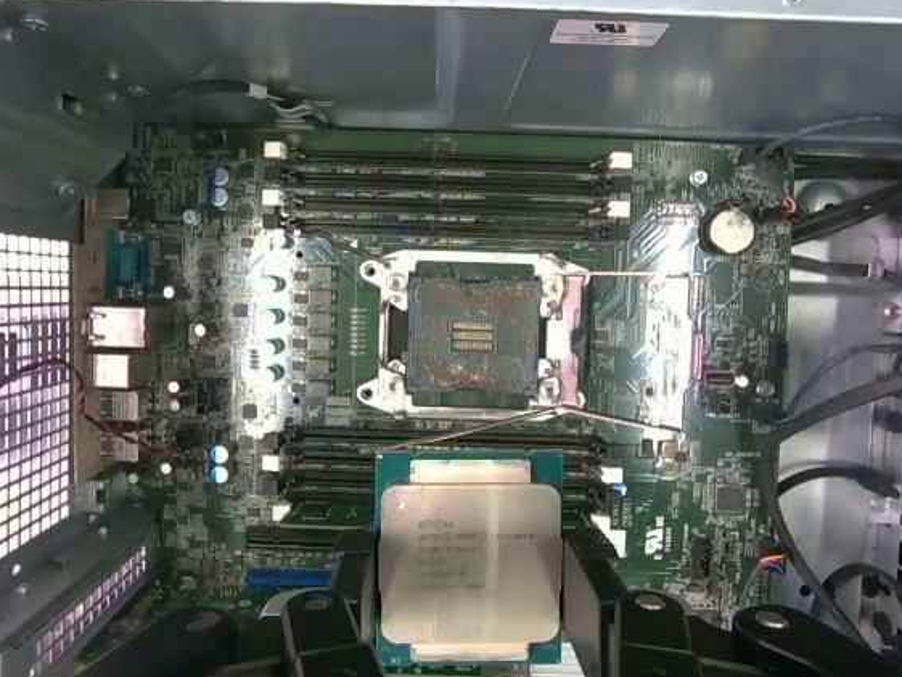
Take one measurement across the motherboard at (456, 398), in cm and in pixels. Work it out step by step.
True span ≈ 30.7 cm
Endpoints: (92, 393), (779, 404)
Span in the image = √((779 − 92)² + (404 − 393)²) = 687 px
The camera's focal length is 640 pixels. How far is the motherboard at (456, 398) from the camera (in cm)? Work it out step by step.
Distance = focal length × true span / span in the image = 640 × 30.7 / 687 = 28.6 cm
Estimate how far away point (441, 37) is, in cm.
18.4
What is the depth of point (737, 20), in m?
0.142
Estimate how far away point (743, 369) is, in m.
0.292
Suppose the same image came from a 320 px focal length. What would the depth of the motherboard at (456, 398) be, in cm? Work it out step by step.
Distance = focal length × true span / span in the image = 320 × 30.7 / 687 = 14.3 cm
